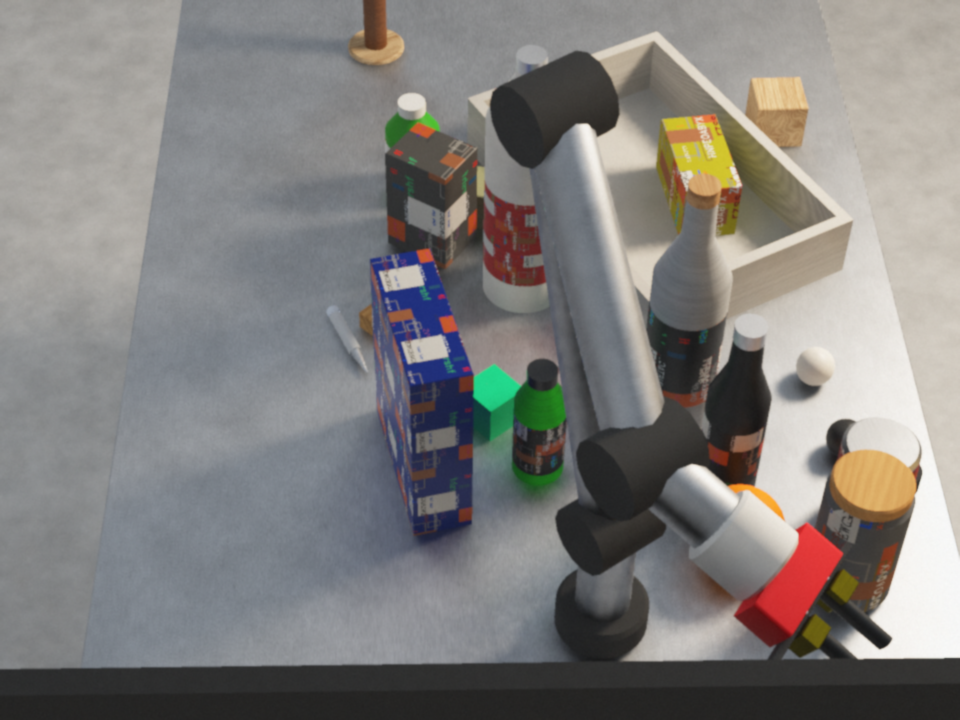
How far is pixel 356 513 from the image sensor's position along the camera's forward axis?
174.7cm

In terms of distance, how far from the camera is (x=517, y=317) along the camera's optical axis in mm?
1931

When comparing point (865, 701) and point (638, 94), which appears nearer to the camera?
point (865, 701)

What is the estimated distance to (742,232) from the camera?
202.1 cm

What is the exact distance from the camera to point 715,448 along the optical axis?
1.691 m

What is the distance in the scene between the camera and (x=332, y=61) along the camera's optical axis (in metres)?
2.230

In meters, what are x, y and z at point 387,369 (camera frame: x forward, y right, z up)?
(1.697, -0.087, -0.009)

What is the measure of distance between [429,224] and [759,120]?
42.9cm

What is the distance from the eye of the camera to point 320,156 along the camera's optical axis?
210.7 cm

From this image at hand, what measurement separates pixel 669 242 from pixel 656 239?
0.015m

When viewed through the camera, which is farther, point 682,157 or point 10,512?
point 10,512

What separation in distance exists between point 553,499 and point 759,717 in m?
0.600

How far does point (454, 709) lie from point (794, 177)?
0.989 m

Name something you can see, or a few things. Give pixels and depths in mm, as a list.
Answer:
- box (423, 391): 1581 mm
- bottle (739, 406): 1645 mm

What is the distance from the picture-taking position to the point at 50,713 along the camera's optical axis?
1.157 m

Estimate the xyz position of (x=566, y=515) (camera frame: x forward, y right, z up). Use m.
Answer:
(1.537, 0.074, -0.133)

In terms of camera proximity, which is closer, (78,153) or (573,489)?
(573,489)

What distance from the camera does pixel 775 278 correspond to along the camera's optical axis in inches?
75.94
